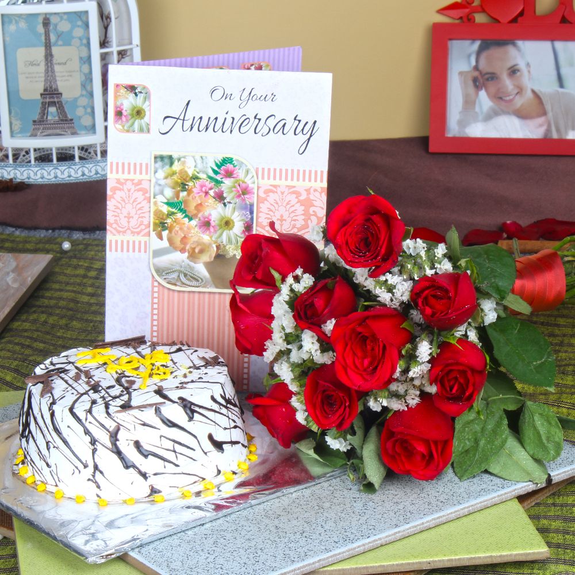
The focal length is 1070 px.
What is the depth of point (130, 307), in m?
0.787
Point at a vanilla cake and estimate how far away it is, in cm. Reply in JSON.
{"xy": [130, 424], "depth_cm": 64.8}
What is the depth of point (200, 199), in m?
0.766
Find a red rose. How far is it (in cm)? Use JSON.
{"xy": [274, 259], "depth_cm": 66.7}
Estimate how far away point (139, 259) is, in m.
0.779
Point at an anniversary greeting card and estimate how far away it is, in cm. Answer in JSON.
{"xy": [204, 191], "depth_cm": 76.6}
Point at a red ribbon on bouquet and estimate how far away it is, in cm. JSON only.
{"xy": [540, 280], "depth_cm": 75.4}
